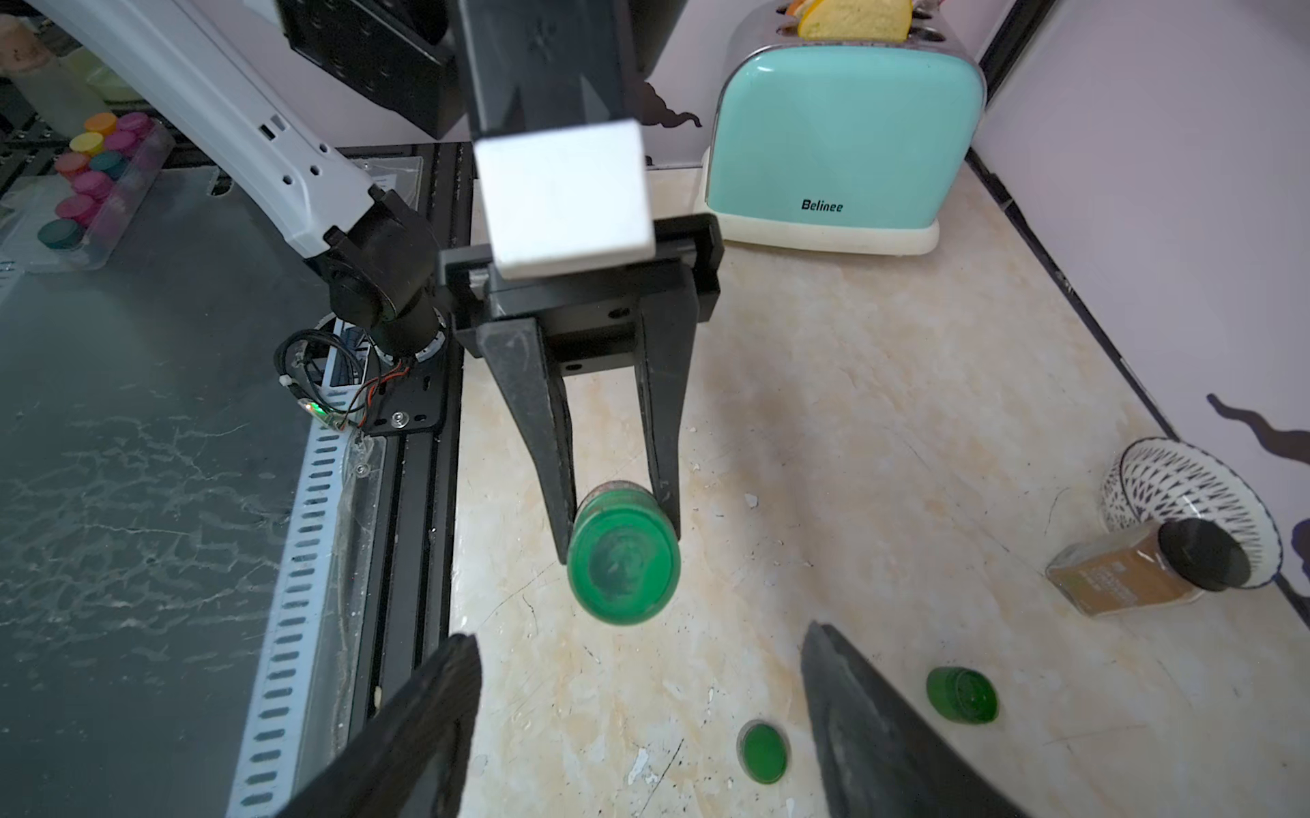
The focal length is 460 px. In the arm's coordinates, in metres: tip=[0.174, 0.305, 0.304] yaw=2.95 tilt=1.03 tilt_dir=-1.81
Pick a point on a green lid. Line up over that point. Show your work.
Green lid: at (625, 564)
Where the gripper would land: (608, 691)
Offset right in the picture ≈ -0.002 m
Offset up in the picture ≈ 0.025 m
Picture right, in the arm's axes = (cos(yaw), sin(yaw)) = (cos(2.95), sin(2.95)) = (-0.982, 0.190)
Picture up, in the arm's axes = (-sin(yaw), cos(yaw)) = (-0.190, -0.982)
Move = offset right × picture right + offset up × picture up = -0.002 × (-0.982, 0.190) + 0.025 × (-0.190, -0.982) = (-0.003, -0.025) m
Goal = tip + move = (0.174, 0.305) + (-0.003, -0.025) = (0.171, 0.280) m
Distance to move = √((-0.003)² + (-0.025)²) = 0.025 m
Lined up to begin with (within 0.02 m)? 0.025 ≥ 0.02, so no
